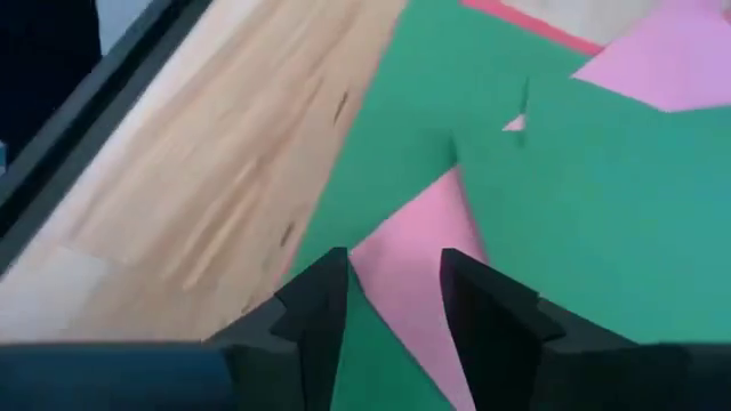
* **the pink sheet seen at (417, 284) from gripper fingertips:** 1.1 centimeters
